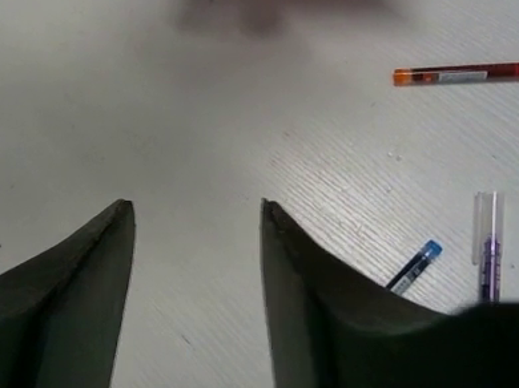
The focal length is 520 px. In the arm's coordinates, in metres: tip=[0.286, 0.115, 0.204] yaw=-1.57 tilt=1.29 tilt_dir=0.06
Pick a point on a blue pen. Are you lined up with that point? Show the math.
Blue pen: at (414, 265)
Going straight down, the gripper lands at: (265, 301)
Offset right in the image ≈ 0.090 m
Offset up in the image ≈ 0.019 m
Image right, in the arm's axes = (cos(yaw), sin(yaw)) = (cos(-1.57), sin(-1.57)) = (0.001, -1.000)
Image up, in the arm's axes = (-sin(yaw), cos(yaw)) = (1.000, 0.001)
Move = offset right × image right + offset up × image up = 0.090 × (0.001, -1.000) + 0.019 × (1.000, 0.001) = (0.019, -0.090) m
Target = tip + move = (0.286, 0.115) + (0.019, -0.090) = (0.305, 0.025) m
Distance to move = √(0.019² + (-0.090)²) = 0.092 m
Lined up (within 0.02 m)? 0.092 ≥ 0.02, so no
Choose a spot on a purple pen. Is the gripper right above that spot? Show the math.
Purple pen: at (487, 242)
Going straight down, the gripper lands at: (265, 301)
Offset right in the image ≈ 0.135 m
Offset up in the image ≈ 0.031 m
Image right, in the arm's axes = (cos(yaw), sin(yaw)) = (cos(-1.57), sin(-1.57)) = (0.001, -1.000)
Image up, in the arm's axes = (-sin(yaw), cos(yaw)) = (1.000, 0.001)
Move = offset right × image right + offset up × image up = 0.135 × (0.001, -1.000) + 0.031 × (1.000, 0.001) = (0.031, -0.135) m
Target = tip + move = (0.286, 0.115) + (0.031, -0.135) = (0.317, -0.020) m
Distance to move = √(0.031² + (-0.135)²) = 0.139 m
Lined up (within 0.02 m)? 0.139 ≥ 0.02, so no
